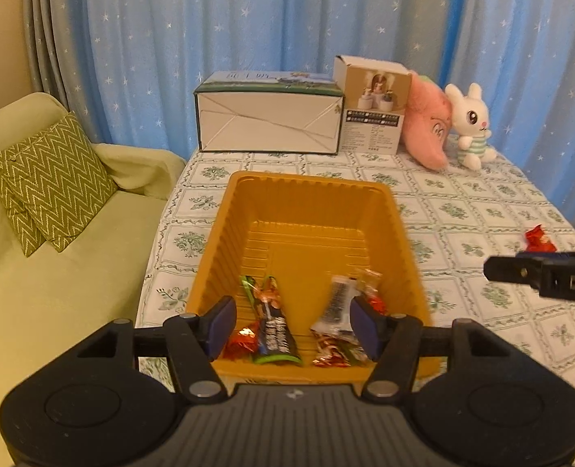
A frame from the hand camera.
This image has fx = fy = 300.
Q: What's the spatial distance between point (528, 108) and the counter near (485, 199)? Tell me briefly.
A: Around 52.9 centimeters, point to point.
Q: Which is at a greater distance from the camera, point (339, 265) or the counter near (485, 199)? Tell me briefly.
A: The counter near (485, 199) sits farther back.
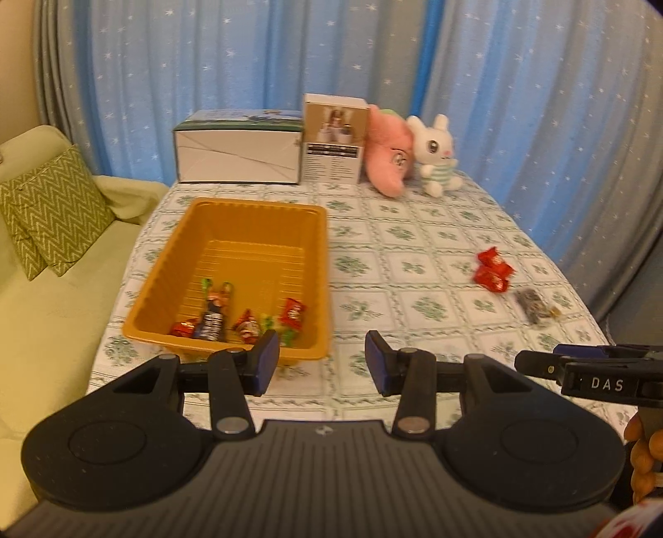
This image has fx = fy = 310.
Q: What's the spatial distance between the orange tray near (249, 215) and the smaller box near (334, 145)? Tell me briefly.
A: Around 27.5 centimeters, point to point.
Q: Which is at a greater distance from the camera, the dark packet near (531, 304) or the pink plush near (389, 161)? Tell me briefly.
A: The pink plush sits farther back.
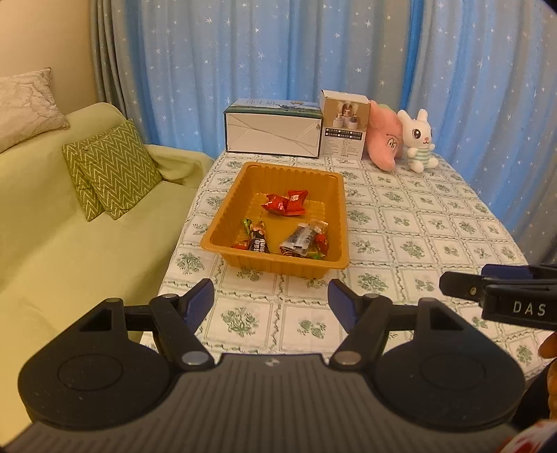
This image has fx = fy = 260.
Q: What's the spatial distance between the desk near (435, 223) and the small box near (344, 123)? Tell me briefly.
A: Around 36.6 centimeters, point to point.
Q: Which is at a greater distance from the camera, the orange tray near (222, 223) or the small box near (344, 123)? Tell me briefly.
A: The small box sits farther back.
